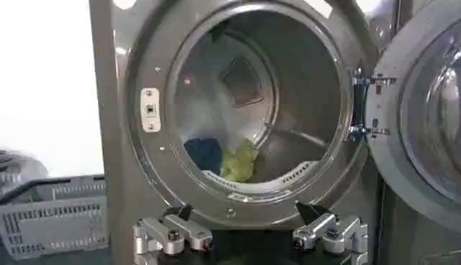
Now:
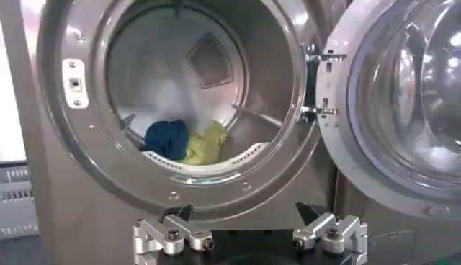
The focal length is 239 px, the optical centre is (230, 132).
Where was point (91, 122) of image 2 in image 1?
[161, 144]
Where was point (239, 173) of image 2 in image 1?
[290, 192]
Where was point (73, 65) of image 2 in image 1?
[150, 94]
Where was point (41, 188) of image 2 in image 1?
[116, 204]
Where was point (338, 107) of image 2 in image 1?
[389, 128]
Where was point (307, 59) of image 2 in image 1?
[354, 82]
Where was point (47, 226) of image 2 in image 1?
[118, 240]
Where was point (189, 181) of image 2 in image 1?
[245, 199]
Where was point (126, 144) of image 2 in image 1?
[189, 164]
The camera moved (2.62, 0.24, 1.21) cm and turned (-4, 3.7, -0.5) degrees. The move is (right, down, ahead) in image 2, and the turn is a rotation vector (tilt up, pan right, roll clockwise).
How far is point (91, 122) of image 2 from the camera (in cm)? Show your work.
In image 1: (161, 144)
Lens distortion: small
Without the rotation = (161, 144) rotated by (4, -3.7, 0.5) degrees = (144, 127)
Parallax in x = 144 − 91 = 53 px
Pixels from centre = 144 − 230 = -86 px
Depth = (focal length × move right − pixels from centre × move ahead) / parallax = (239 × 2.62 − (-86) × 1.21) / 53 = (626.18 − (-104.06)) / 53 = 730.24 / 53 = 13.8 cm
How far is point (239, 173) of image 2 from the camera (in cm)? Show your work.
In image 1: (290, 192)
Lens distortion: small
Without the rotation = (290, 192) rotated by (4, -3.7, 0.5) degrees = (273, 174)
Parallax in x = 273 − 239 = 34 px
Pixels from centre = 273 − 230 = 43 px
Depth = (focal length × move right − pixels from centre × move ahead) / parallax = (239 × 2.62 − 43 × 1.21) / 34 = (626.18 − 52.03) / 34 = 574.15 / 34 = 16.9 cm
